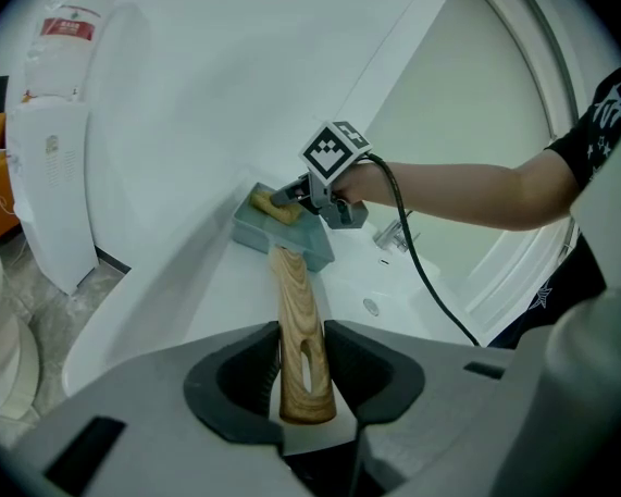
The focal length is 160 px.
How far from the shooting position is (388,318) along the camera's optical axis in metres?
0.519

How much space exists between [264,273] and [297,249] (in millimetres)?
57

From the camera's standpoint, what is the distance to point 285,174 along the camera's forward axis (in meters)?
0.456

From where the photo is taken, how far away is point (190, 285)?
13.3 centimetres

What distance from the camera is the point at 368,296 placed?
0.552 m

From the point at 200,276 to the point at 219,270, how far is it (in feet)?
0.079

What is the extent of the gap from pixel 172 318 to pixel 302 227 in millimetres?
300

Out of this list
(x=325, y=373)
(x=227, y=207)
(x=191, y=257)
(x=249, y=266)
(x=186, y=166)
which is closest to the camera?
(x=325, y=373)

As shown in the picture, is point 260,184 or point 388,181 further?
point 260,184

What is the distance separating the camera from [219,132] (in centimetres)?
36.4

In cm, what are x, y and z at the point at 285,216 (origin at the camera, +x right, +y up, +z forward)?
(-5.1, 6.5, 33.0)

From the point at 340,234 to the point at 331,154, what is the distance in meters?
0.279

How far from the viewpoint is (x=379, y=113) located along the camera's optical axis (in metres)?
0.489

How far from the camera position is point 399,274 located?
583 millimetres

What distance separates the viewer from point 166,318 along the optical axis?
98mm

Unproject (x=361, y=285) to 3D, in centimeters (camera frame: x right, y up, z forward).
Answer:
(18.2, -13.1, 56.9)

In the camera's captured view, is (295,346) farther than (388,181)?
No

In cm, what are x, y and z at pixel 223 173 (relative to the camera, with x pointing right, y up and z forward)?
(-26.2, 22.8, 43.0)

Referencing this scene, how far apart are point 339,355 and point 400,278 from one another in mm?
607

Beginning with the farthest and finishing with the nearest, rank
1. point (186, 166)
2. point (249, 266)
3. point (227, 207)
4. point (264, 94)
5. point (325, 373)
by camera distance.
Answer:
1. point (186, 166)
2. point (264, 94)
3. point (227, 207)
4. point (249, 266)
5. point (325, 373)

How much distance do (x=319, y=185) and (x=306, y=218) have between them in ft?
0.472

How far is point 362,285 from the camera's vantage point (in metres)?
0.570

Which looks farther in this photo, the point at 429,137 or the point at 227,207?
the point at 429,137
